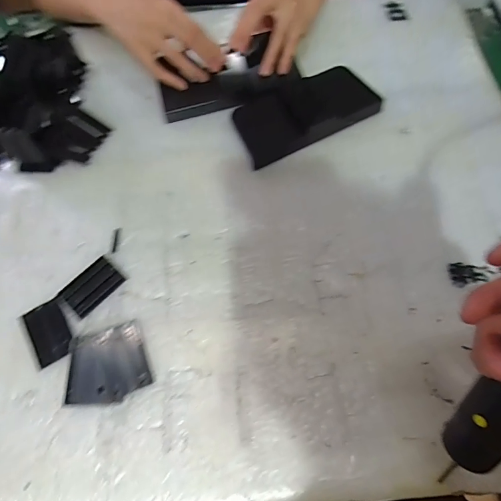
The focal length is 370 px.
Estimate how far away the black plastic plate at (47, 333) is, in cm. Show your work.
Endpoints: (38, 306), (58, 360)
True size ≈ 5.1 cm
Size in pixels = √((58 - 38)² + (360 - 306)²) = 58 px
Depth = focal length × true size / size in pixels = 370 × 5.1 / 58 = 32.5 cm
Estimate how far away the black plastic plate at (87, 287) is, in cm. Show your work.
Endpoints: (69, 306), (114, 266)
True size ≈ 5.6 cm
Size in pixels = √((114 - 69)² + (306 - 266)²) = 60 px
Depth = focal length × true size / size in pixels = 370 × 5.6 / 60 = 34.5 cm
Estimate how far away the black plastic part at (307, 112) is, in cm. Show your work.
Endpoints: (242, 141), (365, 83)
True size ≈ 15.1 cm
Size in pixels = √((365 - 242)² + (141 - 83)²) = 136 px
Depth = focal length × true size / size in pixels = 370 × 15.1 / 136 = 41.1 cm
